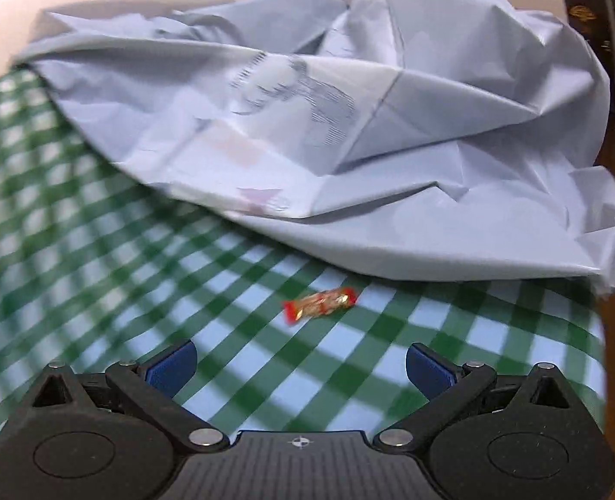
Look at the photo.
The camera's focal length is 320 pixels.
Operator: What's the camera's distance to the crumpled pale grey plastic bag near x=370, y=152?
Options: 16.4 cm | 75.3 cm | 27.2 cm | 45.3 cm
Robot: 45.3 cm
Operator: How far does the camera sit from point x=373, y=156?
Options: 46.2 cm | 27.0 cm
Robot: 46.2 cm
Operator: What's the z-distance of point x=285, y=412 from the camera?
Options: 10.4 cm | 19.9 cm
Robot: 19.9 cm
